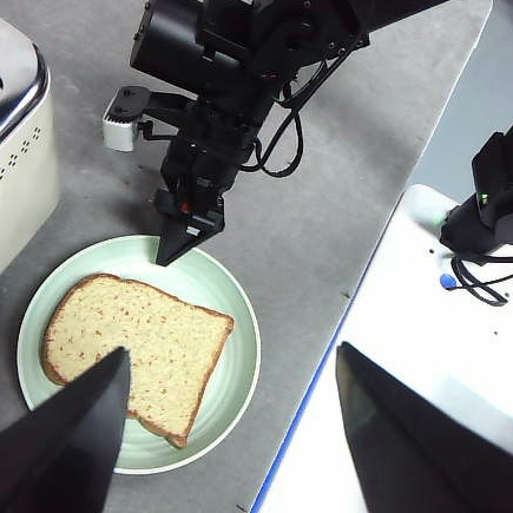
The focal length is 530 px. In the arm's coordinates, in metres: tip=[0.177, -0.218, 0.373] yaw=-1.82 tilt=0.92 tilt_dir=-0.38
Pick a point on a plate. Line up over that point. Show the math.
Plate: pixel (243, 336)
Going straight down, the gripper lands at: (160, 503)
Gap right in the image ≈ 0.063 m
Gap up in the image ≈ 0.131 m
Image right, in the arm's axes = (cos(yaw), sin(yaw)) = (cos(-1.82), sin(-1.82)) = (-0.247, -0.969)
Image up, in the arm's axes = (-sin(yaw), cos(yaw)) = (0.969, -0.247)
Move = gap right × image right + gap up × image up = 0.063 × (-0.247, -0.969) + 0.131 × (0.969, -0.247) = (0.111, -0.093) m
Target = tip + move = (0.177, -0.218) + (0.111, -0.093) = (0.288, -0.311) m
Length of the move = √(0.111² + (-0.093)²) = 0.145 m
Already lined up (within 0.02 m)? 0.145 ≥ 0.02, so no
